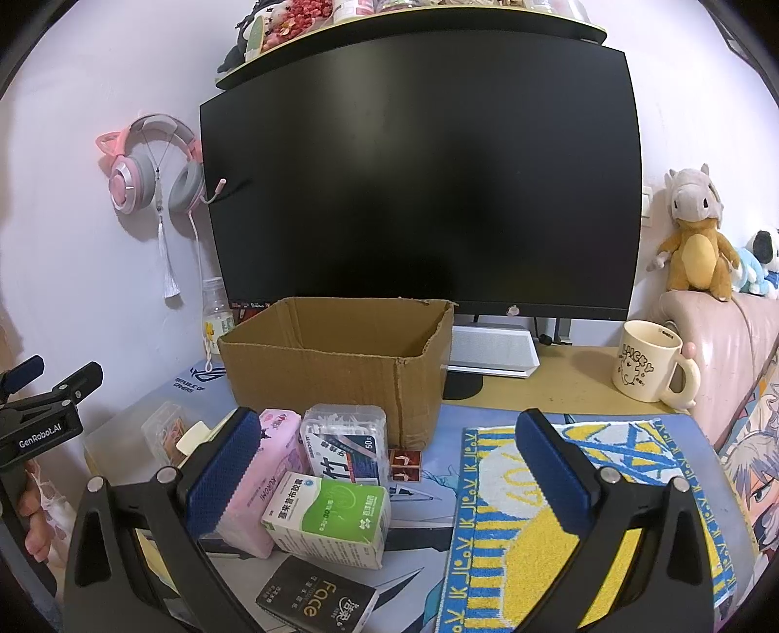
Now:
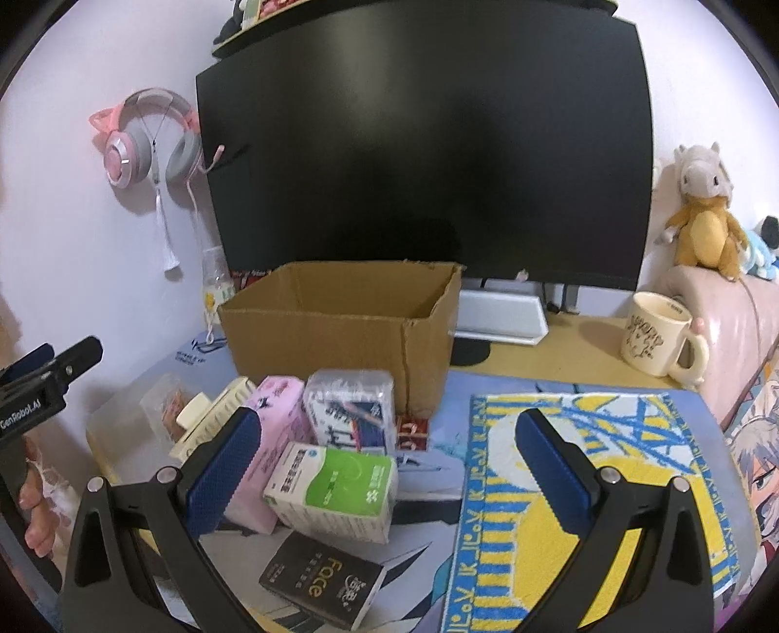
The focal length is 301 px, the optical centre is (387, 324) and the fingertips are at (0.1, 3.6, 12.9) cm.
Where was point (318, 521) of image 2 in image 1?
[313, 547]
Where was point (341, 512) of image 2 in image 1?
[336, 538]
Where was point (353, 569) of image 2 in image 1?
[347, 592]
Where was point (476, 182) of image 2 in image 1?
[470, 219]
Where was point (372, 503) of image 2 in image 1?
[365, 530]
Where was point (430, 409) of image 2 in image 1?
[422, 442]
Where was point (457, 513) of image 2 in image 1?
[448, 541]
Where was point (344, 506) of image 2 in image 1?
[339, 533]
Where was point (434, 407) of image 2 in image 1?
[426, 440]
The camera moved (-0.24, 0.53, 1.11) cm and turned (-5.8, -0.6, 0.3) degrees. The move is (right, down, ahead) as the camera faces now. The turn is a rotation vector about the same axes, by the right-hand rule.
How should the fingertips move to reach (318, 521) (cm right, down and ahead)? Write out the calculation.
Match in image 1: (313, 547)
Lens distortion: too large to triangulate
Depth by eye ≈ 15.3 cm
Right of the camera ≈ -4.3 cm
Down from the camera ≈ 12.2 cm
Offset = (right, down, depth) - fingertips = (-4.3, 12.2, 15.3) - (0.1, 3.6, 12.9) = (-4.4, 8.6, 2.4) cm
Between the fingers? no
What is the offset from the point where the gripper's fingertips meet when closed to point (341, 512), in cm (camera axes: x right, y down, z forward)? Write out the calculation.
Match in image 1: (336, 538)
Lens distortion: too large to triangulate
Depth by eye ≈ 14.1 cm
Right of the camera ≈ -2.5 cm
Down from the camera ≈ 10.4 cm
Offset = (right, down, depth) - fingertips = (-2.5, 10.4, 14.1) - (0.1, 3.6, 12.9) = (-2.6, 6.8, 1.2) cm
Between the fingers? no
